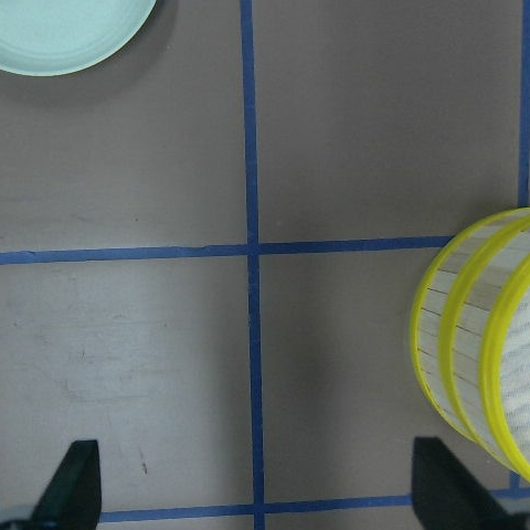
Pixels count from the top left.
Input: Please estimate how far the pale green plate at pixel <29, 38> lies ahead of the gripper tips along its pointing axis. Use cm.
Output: 28.4 cm
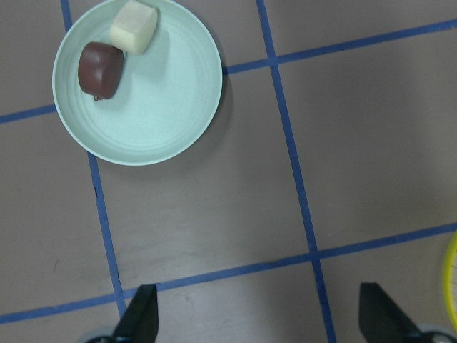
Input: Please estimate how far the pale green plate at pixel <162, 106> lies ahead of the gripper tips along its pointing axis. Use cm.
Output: 25.6 cm
